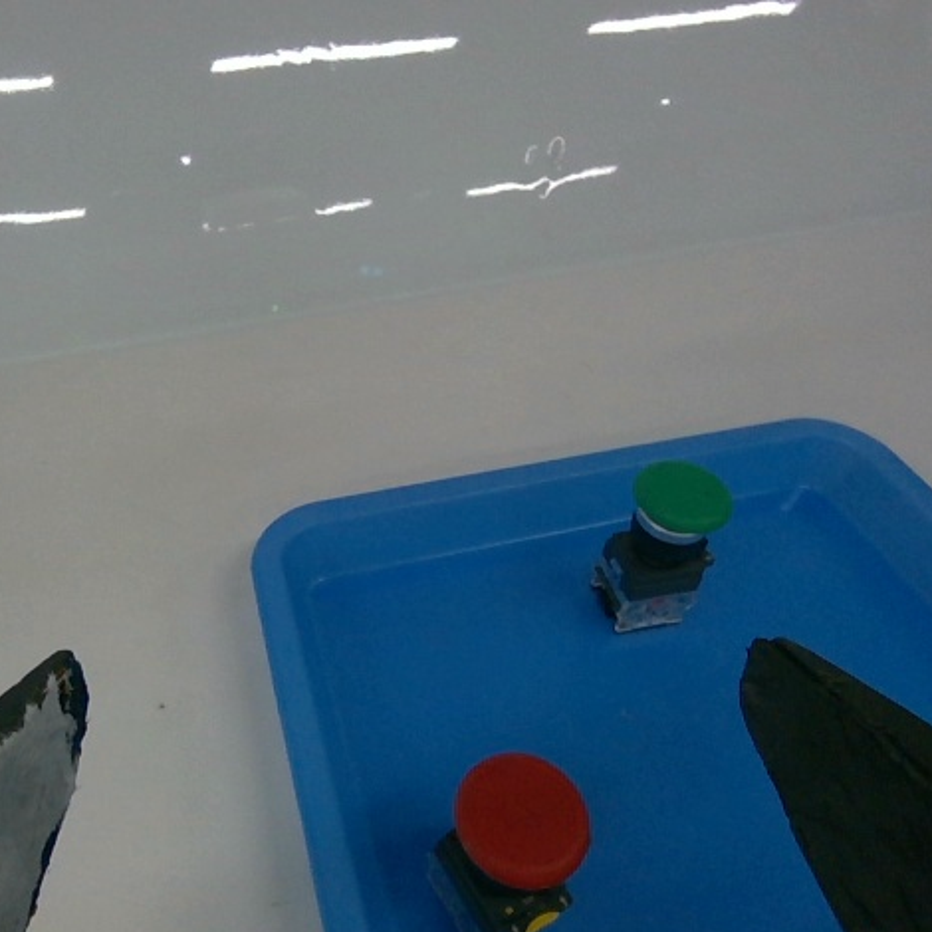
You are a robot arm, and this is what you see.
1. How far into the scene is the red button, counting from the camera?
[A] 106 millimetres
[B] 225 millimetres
[B]
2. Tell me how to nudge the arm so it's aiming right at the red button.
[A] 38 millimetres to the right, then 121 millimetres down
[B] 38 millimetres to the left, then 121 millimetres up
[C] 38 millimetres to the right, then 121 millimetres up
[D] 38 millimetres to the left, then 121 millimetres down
[A]
